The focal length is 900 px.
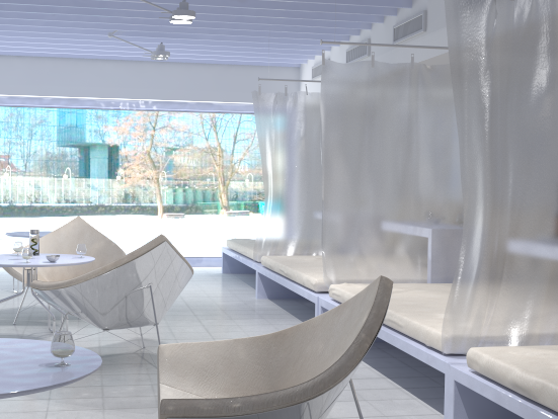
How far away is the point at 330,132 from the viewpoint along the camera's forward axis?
5887 mm

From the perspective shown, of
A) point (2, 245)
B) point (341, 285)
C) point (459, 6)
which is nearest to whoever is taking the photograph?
point (459, 6)

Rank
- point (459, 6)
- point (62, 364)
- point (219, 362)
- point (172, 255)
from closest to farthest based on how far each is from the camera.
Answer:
point (62, 364) → point (219, 362) → point (459, 6) → point (172, 255)

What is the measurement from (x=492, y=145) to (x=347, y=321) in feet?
4.00

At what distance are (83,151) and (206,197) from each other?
180 centimetres

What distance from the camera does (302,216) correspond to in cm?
814

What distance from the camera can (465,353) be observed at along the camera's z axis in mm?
3805

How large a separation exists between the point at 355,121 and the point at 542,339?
2.48m

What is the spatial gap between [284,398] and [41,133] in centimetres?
1033

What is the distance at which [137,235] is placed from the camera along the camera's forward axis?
12.4 meters

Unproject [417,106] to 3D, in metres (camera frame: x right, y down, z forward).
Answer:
(0.93, -0.69, 6.02)

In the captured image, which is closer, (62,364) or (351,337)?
(62,364)

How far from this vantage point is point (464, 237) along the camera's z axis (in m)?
3.84

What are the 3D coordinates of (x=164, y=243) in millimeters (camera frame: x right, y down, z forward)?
(-619, 184, 4848)

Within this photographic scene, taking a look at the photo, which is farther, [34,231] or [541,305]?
[34,231]

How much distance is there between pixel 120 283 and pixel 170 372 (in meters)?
1.83

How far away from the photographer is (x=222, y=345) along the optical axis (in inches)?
126

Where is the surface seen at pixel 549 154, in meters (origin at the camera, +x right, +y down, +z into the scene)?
(1.14, -0.23, 3.81)

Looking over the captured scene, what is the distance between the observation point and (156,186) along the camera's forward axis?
40.8ft

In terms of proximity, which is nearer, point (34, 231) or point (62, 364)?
point (62, 364)

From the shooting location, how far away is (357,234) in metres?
5.97

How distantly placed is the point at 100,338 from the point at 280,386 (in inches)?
122

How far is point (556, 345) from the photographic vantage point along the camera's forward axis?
3693 millimetres
